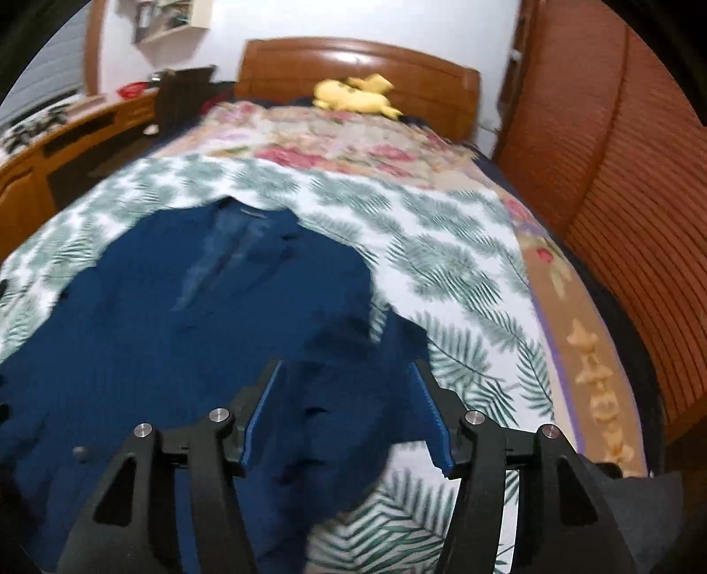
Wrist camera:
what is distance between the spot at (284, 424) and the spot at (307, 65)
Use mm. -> 1728 mm
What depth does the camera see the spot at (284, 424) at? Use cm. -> 21.2 cm
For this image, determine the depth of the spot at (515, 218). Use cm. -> 51.9 cm
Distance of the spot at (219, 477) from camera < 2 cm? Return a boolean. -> false
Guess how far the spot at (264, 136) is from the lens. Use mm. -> 912 mm
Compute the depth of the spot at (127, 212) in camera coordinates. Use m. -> 0.419 m
